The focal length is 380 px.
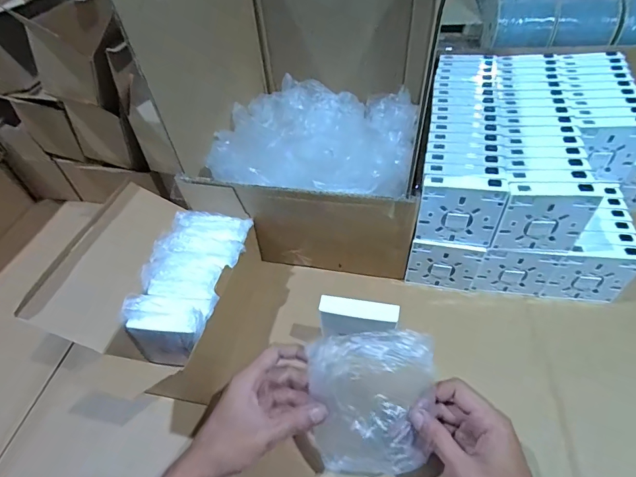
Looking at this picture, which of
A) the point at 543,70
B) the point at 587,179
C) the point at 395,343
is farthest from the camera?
the point at 543,70

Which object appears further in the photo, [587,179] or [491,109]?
[491,109]

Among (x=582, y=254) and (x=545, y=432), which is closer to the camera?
(x=545, y=432)

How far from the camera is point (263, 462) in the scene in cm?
39.9

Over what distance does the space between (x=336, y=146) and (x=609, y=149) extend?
0.349 metres

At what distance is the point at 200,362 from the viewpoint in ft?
1.445

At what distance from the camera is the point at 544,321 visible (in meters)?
0.492

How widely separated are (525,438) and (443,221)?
248 millimetres

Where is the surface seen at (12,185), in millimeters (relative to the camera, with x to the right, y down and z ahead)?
(-536, -94, 646)

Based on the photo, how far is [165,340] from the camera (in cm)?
41.1

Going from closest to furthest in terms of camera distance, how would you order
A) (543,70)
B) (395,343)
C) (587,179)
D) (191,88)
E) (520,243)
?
(395,343)
(587,179)
(520,243)
(191,88)
(543,70)

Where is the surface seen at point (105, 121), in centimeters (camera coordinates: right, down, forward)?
(-31.5, -17.3, 55.0)

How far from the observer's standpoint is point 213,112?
0.562 metres

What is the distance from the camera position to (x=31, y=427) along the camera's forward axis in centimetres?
42.3

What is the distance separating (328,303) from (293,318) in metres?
0.103

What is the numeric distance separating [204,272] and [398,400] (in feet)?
0.816

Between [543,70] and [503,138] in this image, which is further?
[543,70]

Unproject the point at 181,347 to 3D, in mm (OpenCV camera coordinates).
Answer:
(-153, 121, 414)

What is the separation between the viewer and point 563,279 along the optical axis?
0.483 meters

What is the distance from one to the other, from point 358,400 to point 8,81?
0.710 metres

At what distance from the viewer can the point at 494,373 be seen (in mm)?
445

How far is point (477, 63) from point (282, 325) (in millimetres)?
487

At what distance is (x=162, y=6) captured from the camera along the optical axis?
40.3 centimetres
